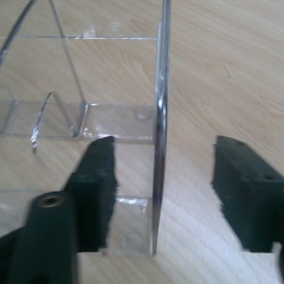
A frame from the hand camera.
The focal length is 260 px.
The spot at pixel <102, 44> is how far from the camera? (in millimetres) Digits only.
320
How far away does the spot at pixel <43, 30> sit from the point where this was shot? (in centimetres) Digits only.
34.0
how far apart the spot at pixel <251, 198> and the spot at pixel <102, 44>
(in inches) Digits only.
11.6
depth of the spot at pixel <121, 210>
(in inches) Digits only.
8.4
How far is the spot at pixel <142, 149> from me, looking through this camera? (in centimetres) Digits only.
24.2
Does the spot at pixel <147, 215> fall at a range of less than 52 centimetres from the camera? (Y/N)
Y.
